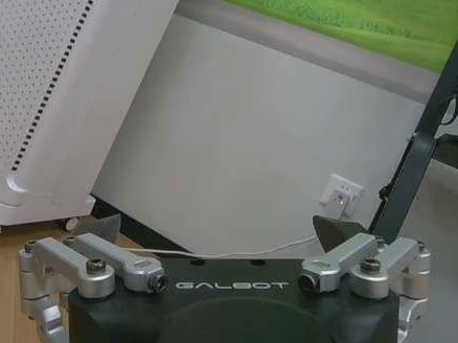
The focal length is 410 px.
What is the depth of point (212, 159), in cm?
119.0
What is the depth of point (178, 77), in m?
1.256
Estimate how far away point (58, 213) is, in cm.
96.2
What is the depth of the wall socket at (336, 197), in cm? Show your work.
Real size: about 8.7 cm
Edge pixels: (323, 191), (355, 206)
Size in the image = sqrt((355 - 323)^2 + (206 - 191)^2) = 35 px
Distance = focal length * real size / size in the image = 410 * 8.7 / 35 = 101.9 cm
